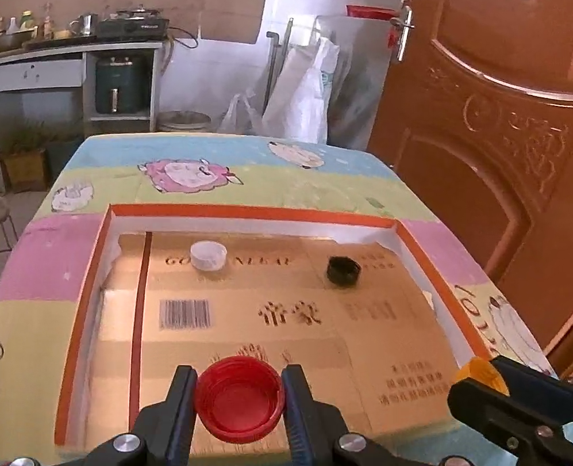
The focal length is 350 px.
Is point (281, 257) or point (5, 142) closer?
point (281, 257)

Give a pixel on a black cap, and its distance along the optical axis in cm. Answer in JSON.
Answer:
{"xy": [343, 270], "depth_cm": 30.9}

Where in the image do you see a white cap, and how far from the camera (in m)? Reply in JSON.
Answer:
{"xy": [208, 256], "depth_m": 0.287}

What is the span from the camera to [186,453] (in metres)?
0.078

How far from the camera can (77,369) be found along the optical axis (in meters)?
0.170

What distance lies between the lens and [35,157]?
4.588 feet

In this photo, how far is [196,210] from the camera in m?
0.320

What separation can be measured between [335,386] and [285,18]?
211.5 cm

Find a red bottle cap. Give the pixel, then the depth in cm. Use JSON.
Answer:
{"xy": [239, 404], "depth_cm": 10.9}

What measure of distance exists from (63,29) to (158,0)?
0.557 metres

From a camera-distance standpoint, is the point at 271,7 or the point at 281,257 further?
the point at 271,7

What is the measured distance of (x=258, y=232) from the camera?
34.8 centimetres

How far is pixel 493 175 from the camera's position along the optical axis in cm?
66.5

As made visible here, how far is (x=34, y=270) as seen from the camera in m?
0.244

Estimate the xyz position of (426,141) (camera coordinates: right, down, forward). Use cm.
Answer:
(37.5, -25.0, 87.4)

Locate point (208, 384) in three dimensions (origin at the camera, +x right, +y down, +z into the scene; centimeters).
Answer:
(-2.6, 5.1, 10.9)

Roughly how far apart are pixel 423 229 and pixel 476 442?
305 mm

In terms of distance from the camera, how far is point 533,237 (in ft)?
1.852

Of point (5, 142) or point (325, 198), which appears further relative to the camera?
point (5, 142)

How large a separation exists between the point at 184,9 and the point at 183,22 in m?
0.083
